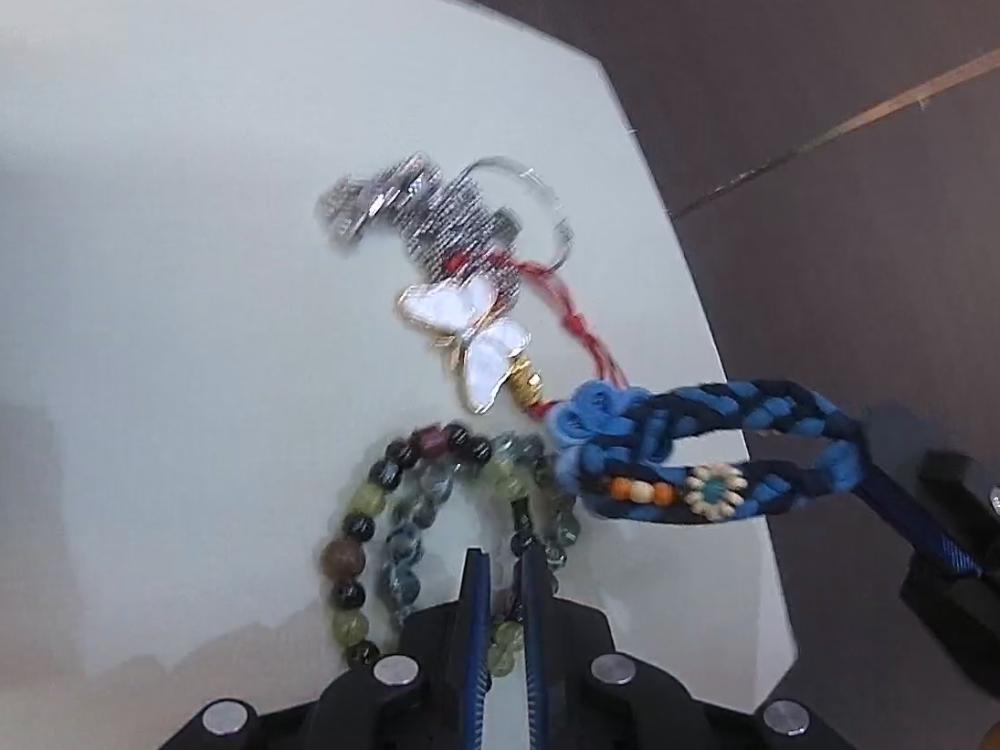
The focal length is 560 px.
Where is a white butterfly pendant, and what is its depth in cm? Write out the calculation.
Position in the image: (486, 342)
Endpoints: (437, 282), (506, 380)
Span in pixels = sqrt((506 - 437)^2 + (380 - 282)^2) = 120 px
Physical span ≈ 3.8 cm
Depth = focal length * physical span / span in pixels = 560 * 3.8 / 120 = 17.7 cm
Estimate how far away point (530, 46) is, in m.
0.262
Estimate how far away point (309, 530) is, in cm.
12.3
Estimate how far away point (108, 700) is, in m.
0.080
